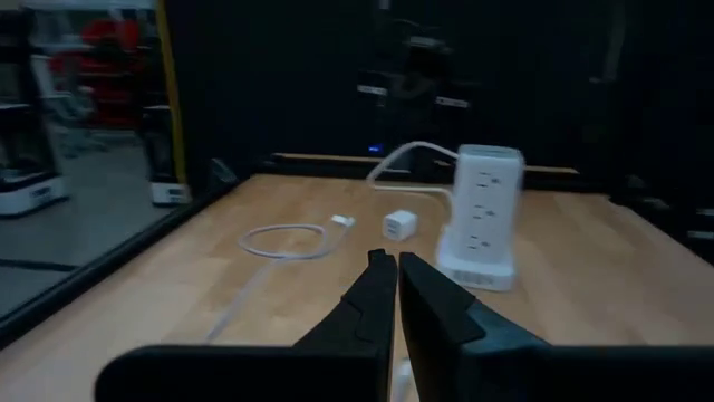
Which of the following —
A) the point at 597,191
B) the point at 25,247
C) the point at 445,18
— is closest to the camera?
the point at 597,191

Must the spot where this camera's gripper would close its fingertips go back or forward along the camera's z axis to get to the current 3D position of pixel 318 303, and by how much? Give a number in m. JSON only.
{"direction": "forward", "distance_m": 0.272}

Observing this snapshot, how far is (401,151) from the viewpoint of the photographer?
0.73 meters

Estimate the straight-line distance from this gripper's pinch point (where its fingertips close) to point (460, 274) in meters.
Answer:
0.33

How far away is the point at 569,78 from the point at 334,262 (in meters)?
0.91

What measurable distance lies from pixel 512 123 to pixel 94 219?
9.687 feet

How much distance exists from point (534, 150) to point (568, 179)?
293 millimetres

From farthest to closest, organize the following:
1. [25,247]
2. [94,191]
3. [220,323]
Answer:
[94,191], [25,247], [220,323]

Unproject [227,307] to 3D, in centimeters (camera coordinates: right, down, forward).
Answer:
(-13.7, 10.7, 37.1)

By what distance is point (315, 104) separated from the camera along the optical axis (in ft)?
4.08

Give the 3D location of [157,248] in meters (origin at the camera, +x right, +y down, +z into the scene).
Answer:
(-0.271, 0.060, 0.483)

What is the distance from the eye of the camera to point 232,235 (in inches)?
20.54

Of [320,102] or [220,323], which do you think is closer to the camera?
[220,323]

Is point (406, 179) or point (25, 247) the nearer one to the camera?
point (406, 179)

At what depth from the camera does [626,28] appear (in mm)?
662

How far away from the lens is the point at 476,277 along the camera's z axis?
40.9cm

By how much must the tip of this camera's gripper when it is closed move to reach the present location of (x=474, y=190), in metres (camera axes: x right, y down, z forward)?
(0.113, -0.033, 0.276)

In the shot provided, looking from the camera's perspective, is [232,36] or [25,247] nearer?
[232,36]

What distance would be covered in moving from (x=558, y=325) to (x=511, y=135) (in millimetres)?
813

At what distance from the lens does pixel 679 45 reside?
0.65 m

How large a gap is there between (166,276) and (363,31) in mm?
955

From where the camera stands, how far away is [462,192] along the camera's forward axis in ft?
1.28

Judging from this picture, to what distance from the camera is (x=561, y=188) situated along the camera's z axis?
749 mm

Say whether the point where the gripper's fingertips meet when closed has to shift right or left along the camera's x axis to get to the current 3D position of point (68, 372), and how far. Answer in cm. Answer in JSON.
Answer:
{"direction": "left", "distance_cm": 24.6}

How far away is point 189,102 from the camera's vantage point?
1.43 metres

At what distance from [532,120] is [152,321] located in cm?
104.1

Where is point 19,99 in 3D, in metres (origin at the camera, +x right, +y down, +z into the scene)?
(-2.547, -0.778, 2.682)
